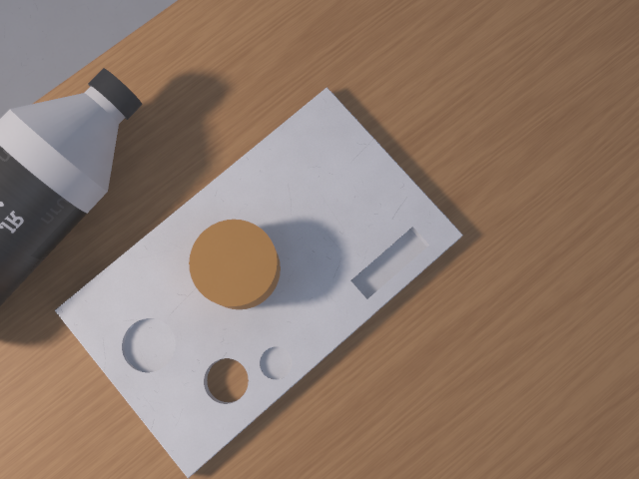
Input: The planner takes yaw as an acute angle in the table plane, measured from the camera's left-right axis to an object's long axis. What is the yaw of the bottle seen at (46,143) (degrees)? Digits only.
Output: 50
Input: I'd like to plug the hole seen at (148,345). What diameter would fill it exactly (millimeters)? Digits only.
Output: 32
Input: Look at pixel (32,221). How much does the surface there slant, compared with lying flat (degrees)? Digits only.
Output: 52
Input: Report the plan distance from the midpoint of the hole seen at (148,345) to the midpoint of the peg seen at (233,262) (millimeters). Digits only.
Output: 71
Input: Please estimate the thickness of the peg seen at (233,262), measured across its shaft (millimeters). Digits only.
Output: 50
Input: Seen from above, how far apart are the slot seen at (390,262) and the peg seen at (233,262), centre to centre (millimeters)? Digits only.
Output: 92
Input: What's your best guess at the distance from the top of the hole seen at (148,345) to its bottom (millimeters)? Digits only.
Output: 5
